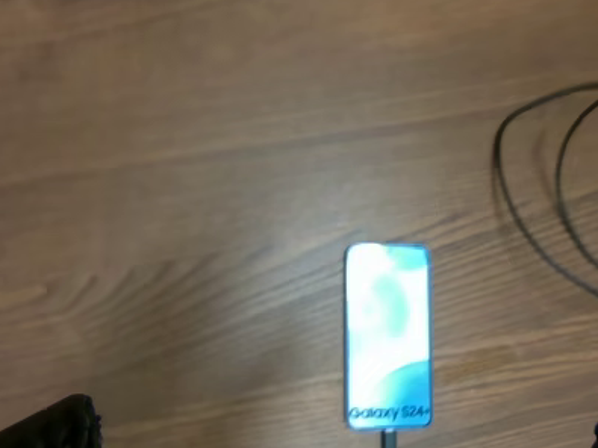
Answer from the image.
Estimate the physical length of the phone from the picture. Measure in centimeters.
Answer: 16 centimetres
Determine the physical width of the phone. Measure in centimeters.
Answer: 8 centimetres
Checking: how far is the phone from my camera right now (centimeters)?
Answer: 44 centimetres
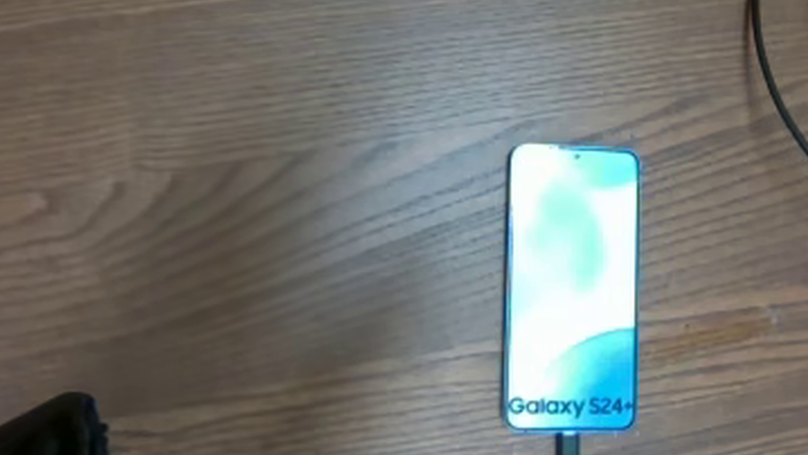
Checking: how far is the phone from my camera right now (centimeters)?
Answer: 41 centimetres
